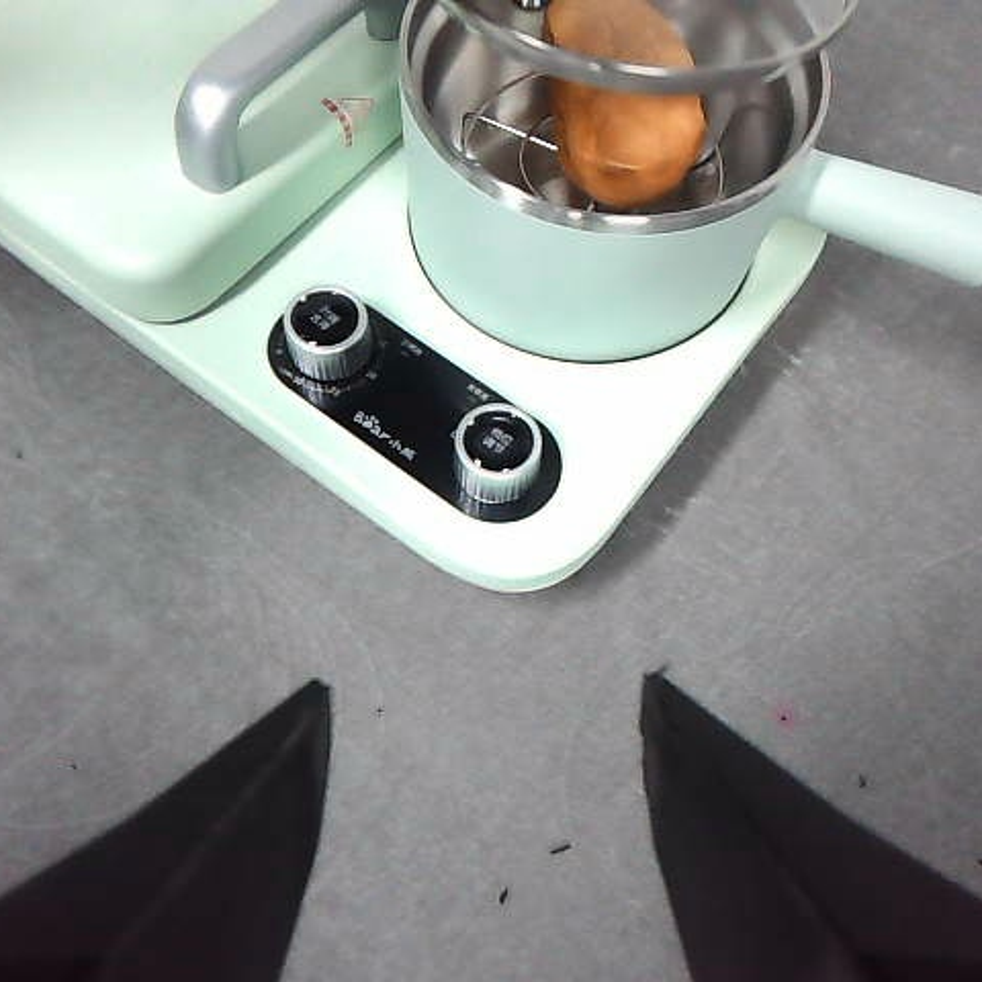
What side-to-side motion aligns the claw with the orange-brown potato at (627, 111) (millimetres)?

right by 52 mm

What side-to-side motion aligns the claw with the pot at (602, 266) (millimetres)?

right by 41 mm

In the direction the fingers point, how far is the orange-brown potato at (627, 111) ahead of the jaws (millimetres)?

258 mm

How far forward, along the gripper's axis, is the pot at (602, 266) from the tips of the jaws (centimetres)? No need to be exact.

22 cm

